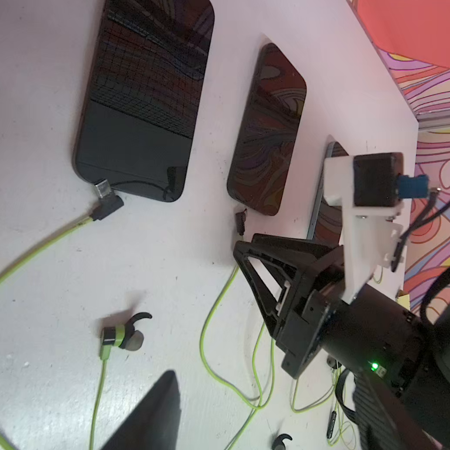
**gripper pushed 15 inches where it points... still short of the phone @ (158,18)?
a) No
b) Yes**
a) No

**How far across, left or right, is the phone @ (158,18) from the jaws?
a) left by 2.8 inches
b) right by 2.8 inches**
a) left by 2.8 inches

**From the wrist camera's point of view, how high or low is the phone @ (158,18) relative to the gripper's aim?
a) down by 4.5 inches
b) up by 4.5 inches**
b) up by 4.5 inches

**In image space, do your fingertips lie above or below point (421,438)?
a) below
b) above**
b) above

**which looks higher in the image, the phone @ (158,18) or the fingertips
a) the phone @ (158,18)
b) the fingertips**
a) the phone @ (158,18)

